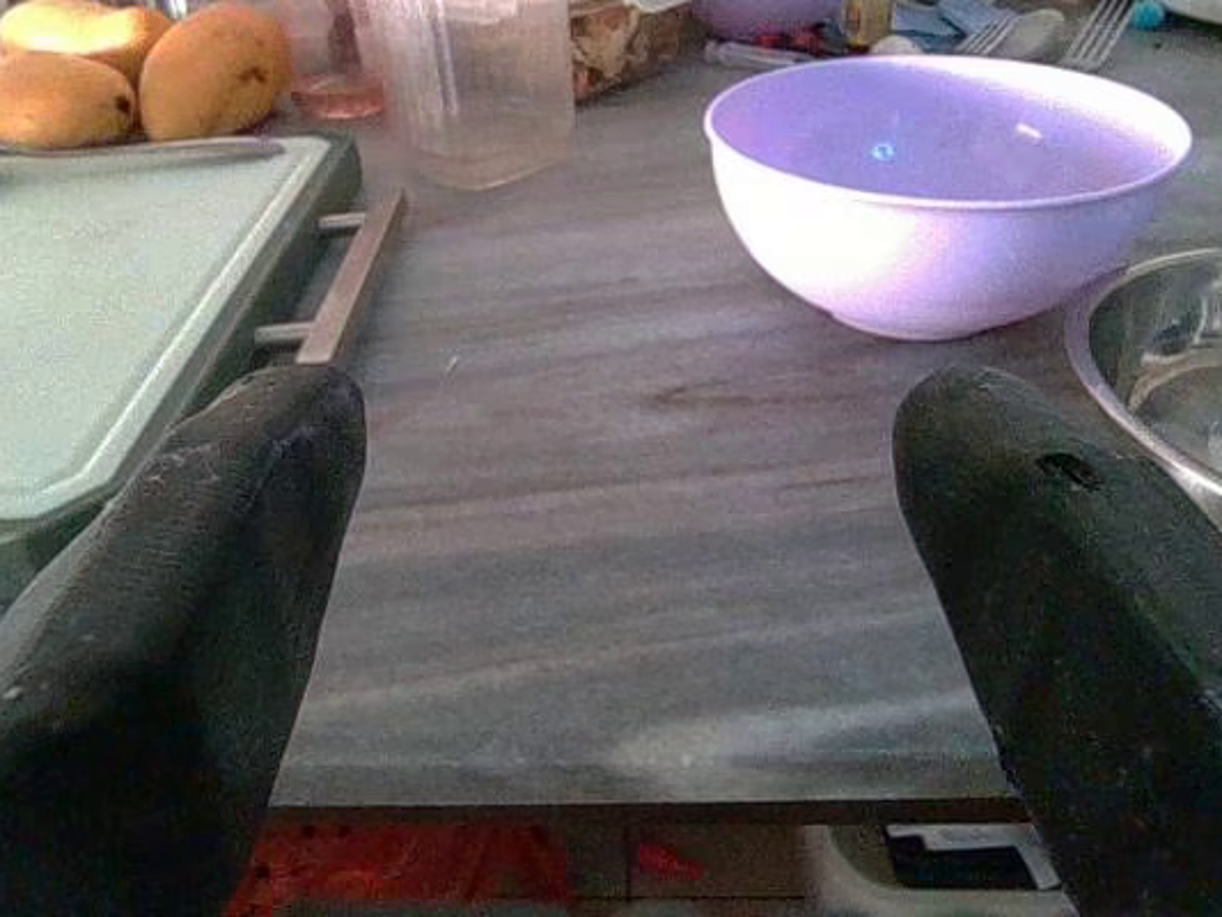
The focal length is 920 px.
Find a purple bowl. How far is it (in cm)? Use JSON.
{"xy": [943, 182], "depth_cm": 32.0}
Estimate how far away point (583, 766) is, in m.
0.172
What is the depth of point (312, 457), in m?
0.083
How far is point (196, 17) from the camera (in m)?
0.492
